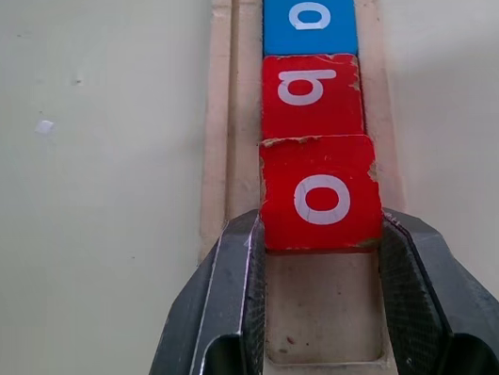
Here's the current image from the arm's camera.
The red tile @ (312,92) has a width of 30 mm.
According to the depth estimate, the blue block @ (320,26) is 121 mm from the camera.
